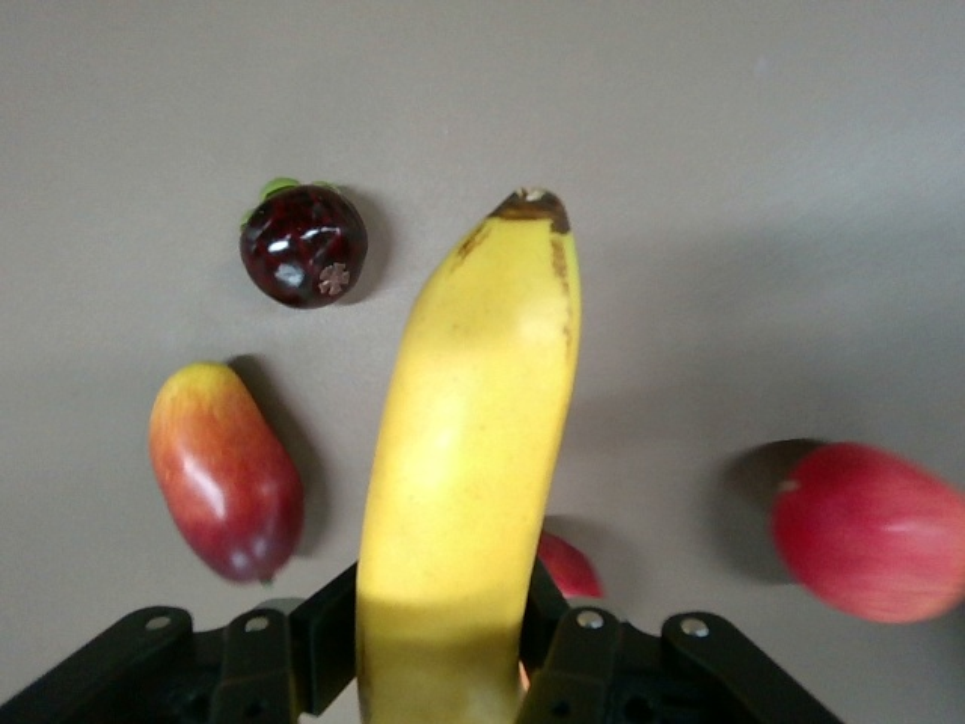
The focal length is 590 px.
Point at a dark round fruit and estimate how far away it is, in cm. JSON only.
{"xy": [303, 243], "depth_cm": 27.1}
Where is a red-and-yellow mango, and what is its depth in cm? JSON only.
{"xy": [225, 466], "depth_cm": 29.2}
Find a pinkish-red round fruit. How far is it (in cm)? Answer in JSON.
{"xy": [869, 527], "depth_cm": 24.0}
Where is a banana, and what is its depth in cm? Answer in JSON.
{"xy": [466, 451], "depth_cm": 10.6}
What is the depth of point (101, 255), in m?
0.337
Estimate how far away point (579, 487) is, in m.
0.324
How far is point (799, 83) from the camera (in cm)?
28.0
